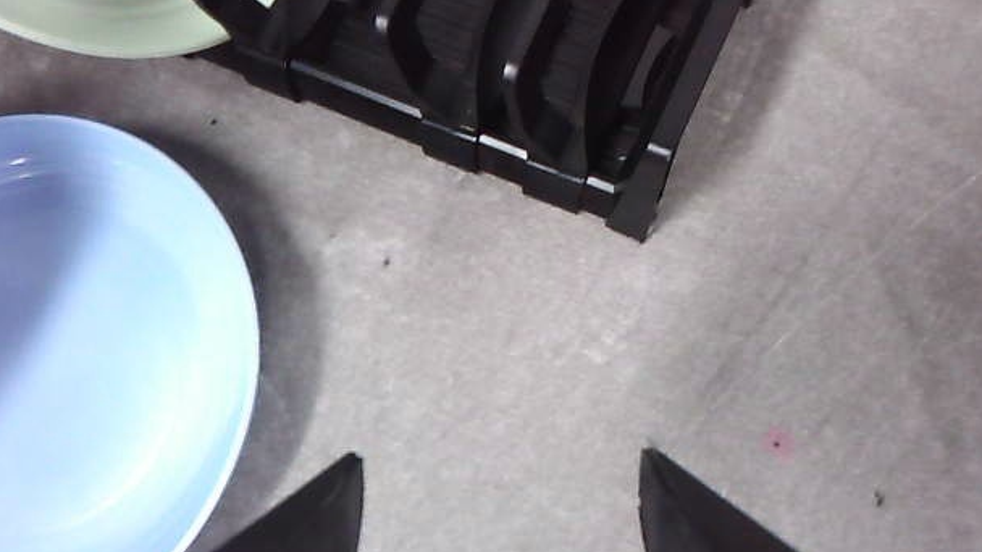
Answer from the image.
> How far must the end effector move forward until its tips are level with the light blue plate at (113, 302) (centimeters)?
Roughly 16.6 cm.
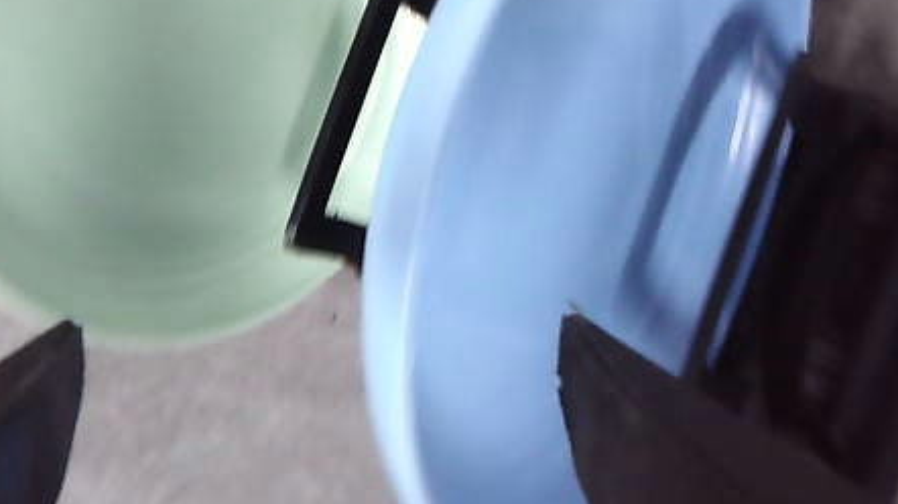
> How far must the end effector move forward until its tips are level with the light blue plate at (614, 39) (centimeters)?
Roughly 11.7 cm.
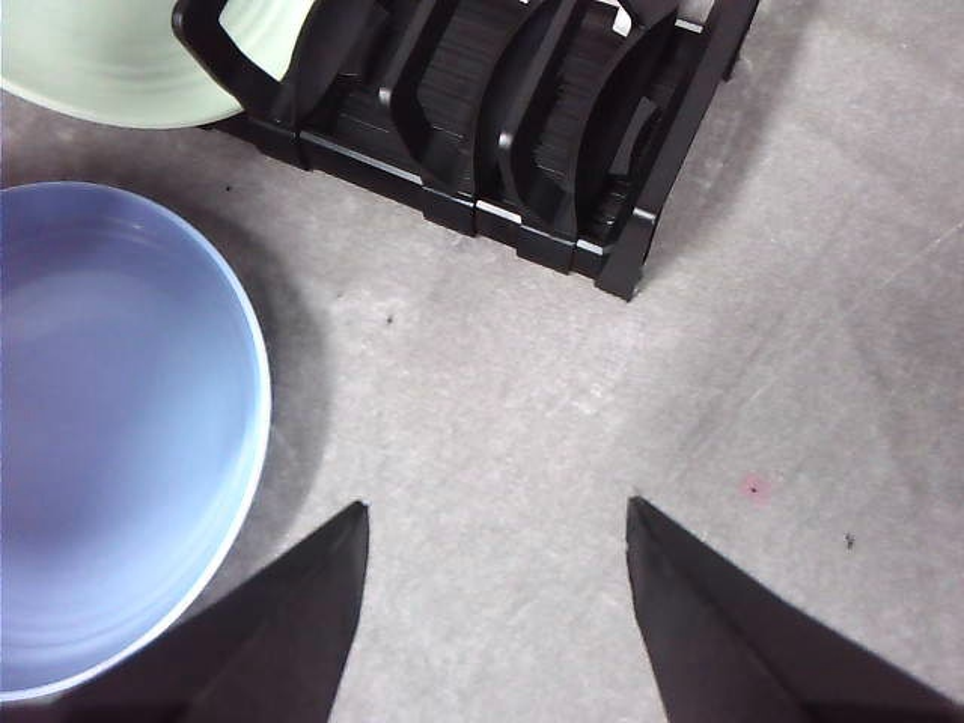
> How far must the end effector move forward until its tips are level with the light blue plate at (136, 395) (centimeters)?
Roughly 15.8 cm.
